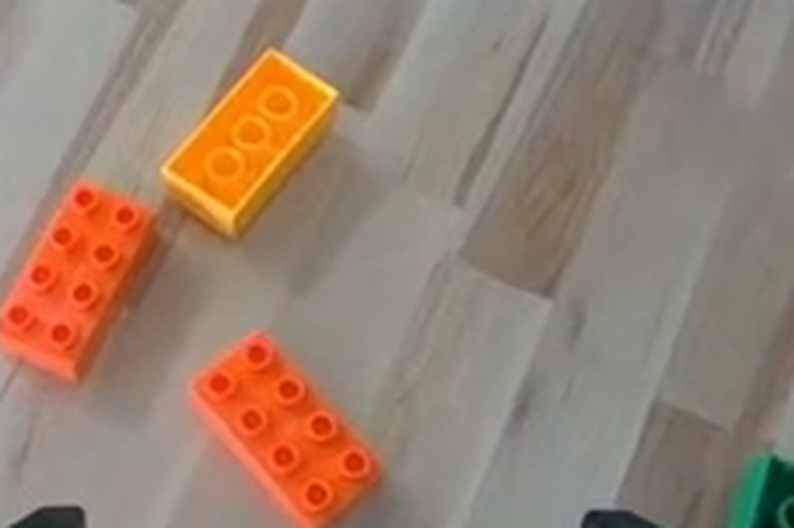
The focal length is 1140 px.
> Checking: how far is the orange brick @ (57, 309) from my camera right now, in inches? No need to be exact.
Roughly 15 in
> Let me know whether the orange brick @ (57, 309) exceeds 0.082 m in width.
No
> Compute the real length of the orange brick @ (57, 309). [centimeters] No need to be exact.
Roughly 7 cm
